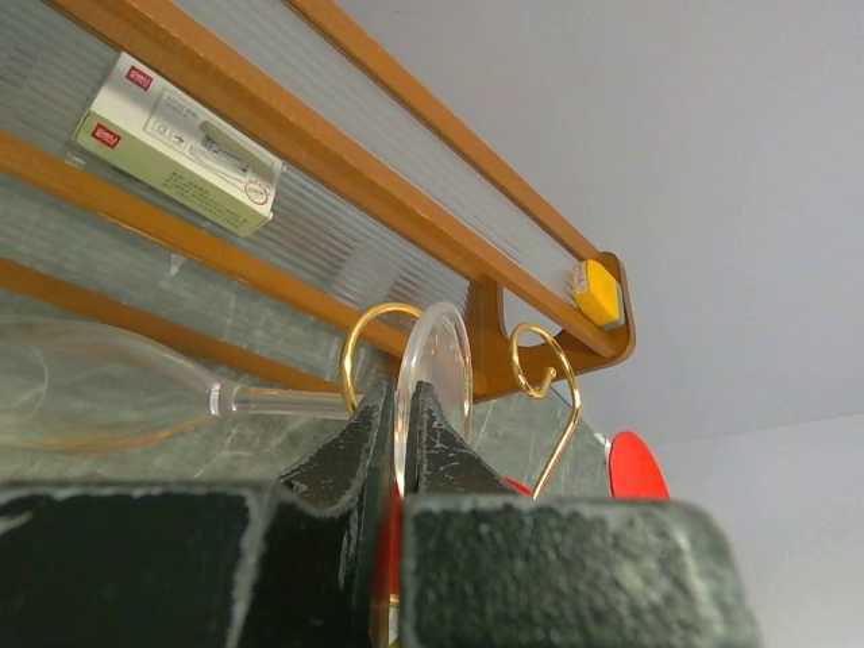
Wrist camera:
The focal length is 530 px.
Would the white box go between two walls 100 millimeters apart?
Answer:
Yes
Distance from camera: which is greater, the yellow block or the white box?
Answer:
Between the yellow block and the white box, the more distant from the lens is the yellow block.
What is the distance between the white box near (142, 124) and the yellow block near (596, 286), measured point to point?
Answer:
A straight line from the white box near (142, 124) to the yellow block near (596, 286) would be 326 millimeters long.
